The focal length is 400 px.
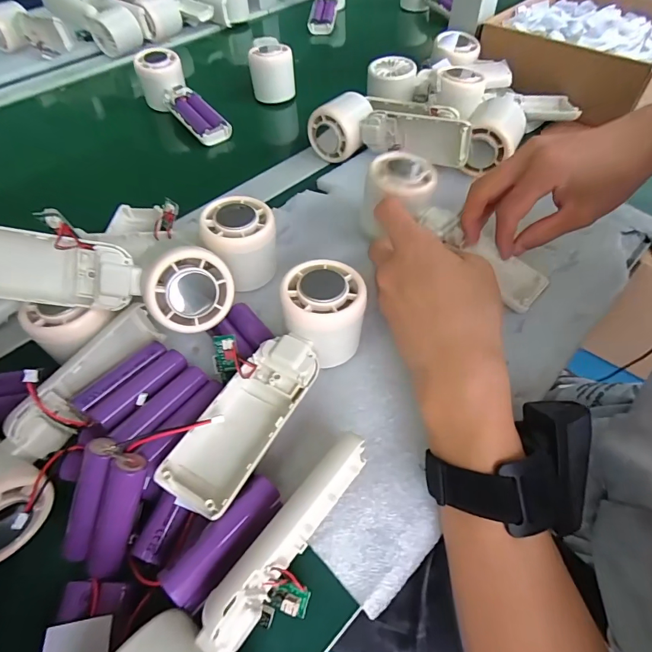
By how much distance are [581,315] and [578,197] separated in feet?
0.279

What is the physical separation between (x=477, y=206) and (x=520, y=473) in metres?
0.201

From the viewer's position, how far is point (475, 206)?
30.7 cm

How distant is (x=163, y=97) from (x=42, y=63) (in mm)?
277

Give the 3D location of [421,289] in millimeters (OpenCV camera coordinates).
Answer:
(54, -21, 226)

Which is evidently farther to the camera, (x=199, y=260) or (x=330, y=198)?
(x=330, y=198)

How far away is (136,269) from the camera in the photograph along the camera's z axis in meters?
0.255

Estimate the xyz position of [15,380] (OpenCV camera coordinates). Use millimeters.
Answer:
(-213, 37, 273)

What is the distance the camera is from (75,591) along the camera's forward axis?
0.663 ft

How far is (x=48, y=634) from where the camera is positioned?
0.189m

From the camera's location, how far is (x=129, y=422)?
23.4 cm

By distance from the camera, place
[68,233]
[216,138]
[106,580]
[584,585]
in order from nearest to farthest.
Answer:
[106,580] → [68,233] → [584,585] → [216,138]

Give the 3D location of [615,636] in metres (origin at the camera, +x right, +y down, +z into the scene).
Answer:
(0.171, 0.183, 0.235)

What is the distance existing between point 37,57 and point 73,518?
0.705 m

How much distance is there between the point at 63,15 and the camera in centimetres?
63.0

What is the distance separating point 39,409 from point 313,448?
16.2 centimetres

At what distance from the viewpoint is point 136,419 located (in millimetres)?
236

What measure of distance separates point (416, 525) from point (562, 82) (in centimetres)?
49.9

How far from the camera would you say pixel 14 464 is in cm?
22.2

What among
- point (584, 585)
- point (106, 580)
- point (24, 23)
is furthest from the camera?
point (24, 23)

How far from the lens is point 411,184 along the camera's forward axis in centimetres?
31.1

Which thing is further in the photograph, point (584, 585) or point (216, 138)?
point (216, 138)

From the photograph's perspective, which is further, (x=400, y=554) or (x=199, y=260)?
(x=199, y=260)
